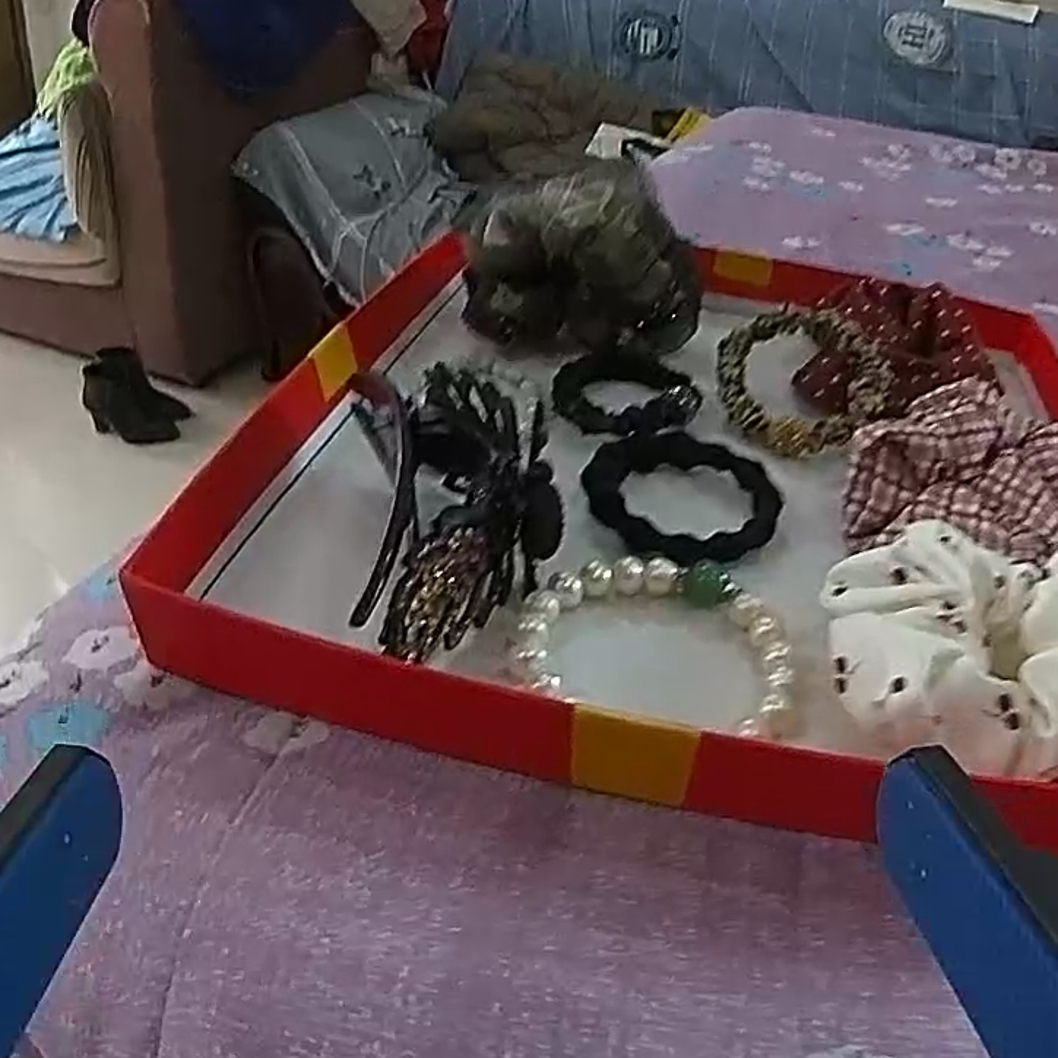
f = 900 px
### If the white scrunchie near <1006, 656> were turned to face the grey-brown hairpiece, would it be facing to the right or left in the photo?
Left.

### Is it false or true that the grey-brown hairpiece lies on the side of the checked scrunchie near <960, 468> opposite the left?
False.

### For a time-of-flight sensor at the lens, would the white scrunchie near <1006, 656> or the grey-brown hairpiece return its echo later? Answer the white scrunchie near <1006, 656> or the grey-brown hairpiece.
The grey-brown hairpiece.

